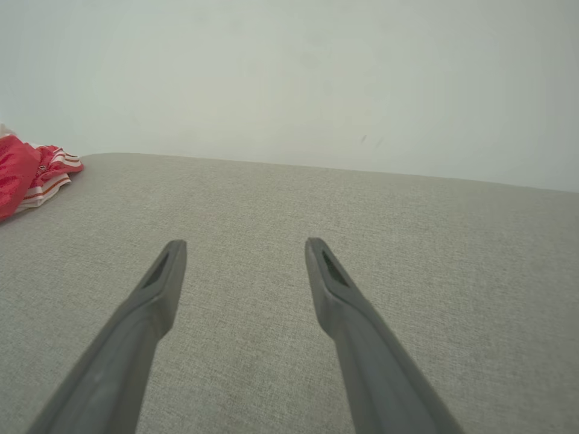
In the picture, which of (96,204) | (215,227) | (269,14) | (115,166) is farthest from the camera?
(269,14)

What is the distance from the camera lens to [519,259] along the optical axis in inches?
10.08

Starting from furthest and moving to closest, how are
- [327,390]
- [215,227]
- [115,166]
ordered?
[115,166]
[215,227]
[327,390]

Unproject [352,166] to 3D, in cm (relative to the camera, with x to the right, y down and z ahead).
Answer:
(12.5, -10.2, 62.7)

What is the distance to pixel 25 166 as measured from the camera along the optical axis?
346 mm

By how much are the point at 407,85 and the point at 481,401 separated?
50.1 centimetres

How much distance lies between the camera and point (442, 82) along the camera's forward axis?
52.0 centimetres

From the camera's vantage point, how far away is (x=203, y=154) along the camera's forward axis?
28.31 inches

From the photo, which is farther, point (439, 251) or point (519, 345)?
point (439, 251)

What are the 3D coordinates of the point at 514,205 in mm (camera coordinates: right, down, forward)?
(240, -12, 342)

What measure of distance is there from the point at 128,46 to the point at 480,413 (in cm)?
82.8

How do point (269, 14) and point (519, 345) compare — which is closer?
point (519, 345)

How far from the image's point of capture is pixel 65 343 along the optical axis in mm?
194

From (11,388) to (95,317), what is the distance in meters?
0.069

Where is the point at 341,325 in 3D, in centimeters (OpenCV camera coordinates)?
(1.4, 2.9, 7.8)

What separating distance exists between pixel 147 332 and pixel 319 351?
14.0 cm

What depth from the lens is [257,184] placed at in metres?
0.390

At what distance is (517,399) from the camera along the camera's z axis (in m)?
0.164

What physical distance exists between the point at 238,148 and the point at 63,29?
51.6 centimetres

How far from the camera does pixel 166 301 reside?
0.081 meters

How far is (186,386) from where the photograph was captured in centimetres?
17.0

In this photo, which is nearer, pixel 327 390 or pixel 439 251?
pixel 327 390

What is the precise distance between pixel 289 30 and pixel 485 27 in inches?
11.77
